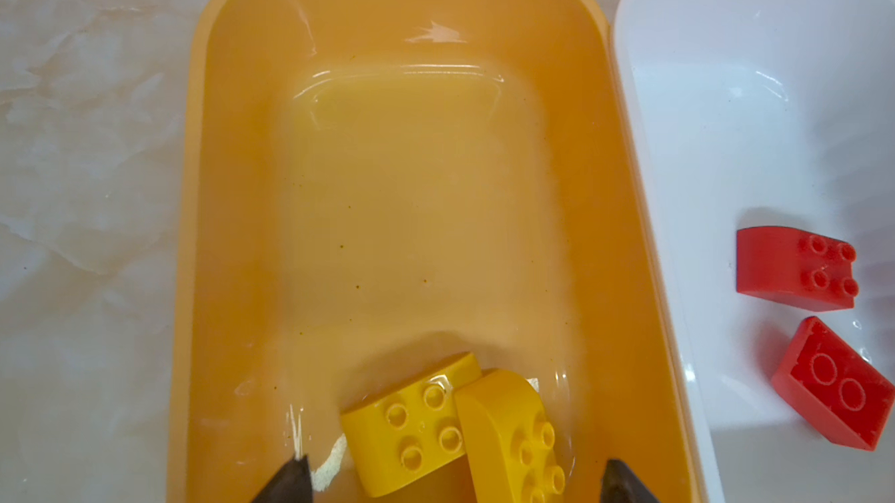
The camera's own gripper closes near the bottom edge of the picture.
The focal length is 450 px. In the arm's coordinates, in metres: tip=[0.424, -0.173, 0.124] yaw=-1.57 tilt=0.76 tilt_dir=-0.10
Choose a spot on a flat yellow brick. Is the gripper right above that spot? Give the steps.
Flat yellow brick: at (407, 435)
Where the gripper would land: (429, 427)
Error right in the picture: about -0.008 m
Error up in the picture: about -0.003 m
Picture right, in the arm's axes = (cos(yaw), sin(yaw)) = (cos(-1.57), sin(-1.57)) = (0.001, -1.000)
Picture up, in the arm's axes = (-sin(yaw), cos(yaw)) = (1.000, 0.001)
Move = error right * picture right + error up * picture up = -0.008 * (0.001, -1.000) + (-0.003) * (1.000, 0.001) = (-0.003, 0.008) m
Goal = tip + move = (0.424, -0.173) + (-0.003, 0.008) = (0.421, -0.165) m
Length of the move = sqrt((-0.003)^2 + 0.008^2) = 0.009 m
Lined up (within 0.02 m)? 0.009 < 0.02, so yes
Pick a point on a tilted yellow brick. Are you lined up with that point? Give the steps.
Tilted yellow brick: at (517, 464)
Where the gripper would land: (429, 427)
Error right in the picture: about 0.032 m
Error up in the picture: about -0.011 m
Picture right, in the arm's axes = (cos(yaw), sin(yaw)) = (cos(-1.57), sin(-1.57)) = (0.001, -1.000)
Picture up, in the arm's axes = (-sin(yaw), cos(yaw)) = (1.000, 0.001)
Move = error right * picture right + error up * picture up = 0.032 * (0.001, -1.000) + (-0.011) * (1.000, 0.001) = (-0.011, -0.032) m
Goal = tip + move = (0.424, -0.173) + (-0.011, -0.032) = (0.413, -0.205) m
Length of the move = sqrt((-0.011)^2 + (-0.032)^2) = 0.034 m
Lined up (within 0.02 m)? 0.034 >= 0.02, so no
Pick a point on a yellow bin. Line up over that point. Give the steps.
Yellow bin: at (229, 222)
Where the gripper would land: (429, 427)
Error right in the picture: about -0.078 m
Error up in the picture: about 0.071 m
Picture right, in the arm's axes = (cos(yaw), sin(yaw)) = (cos(-1.57), sin(-1.57)) = (0.001, -1.000)
Picture up, in the arm's axes = (-sin(yaw), cos(yaw)) = (1.000, 0.001)
Move = error right * picture right + error up * picture up = -0.078 * (0.001, -1.000) + 0.071 * (1.000, 0.001) = (0.071, 0.078) m
Goal = tip + move = (0.424, -0.173) + (0.071, 0.078) = (0.495, -0.095) m
Length of the move = sqrt(0.071^2 + 0.078^2) = 0.105 m
Lined up already (within 0.02 m)? 0.105 >= 0.02, so no
